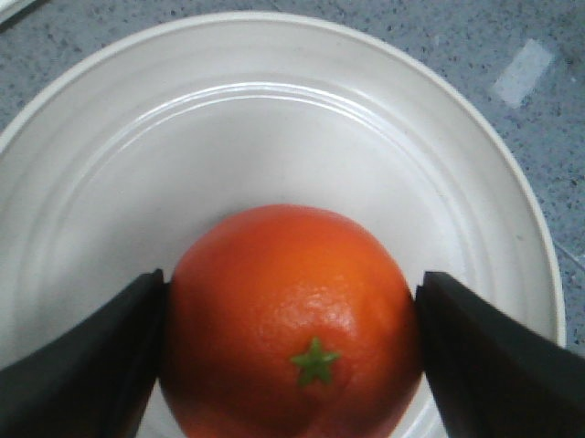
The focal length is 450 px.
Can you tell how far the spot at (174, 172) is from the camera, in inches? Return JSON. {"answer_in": 6.7}
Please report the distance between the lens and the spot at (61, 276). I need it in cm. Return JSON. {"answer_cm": 15.4}
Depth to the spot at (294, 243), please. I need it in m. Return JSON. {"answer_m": 0.102}
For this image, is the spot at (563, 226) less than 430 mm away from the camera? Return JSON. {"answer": true}
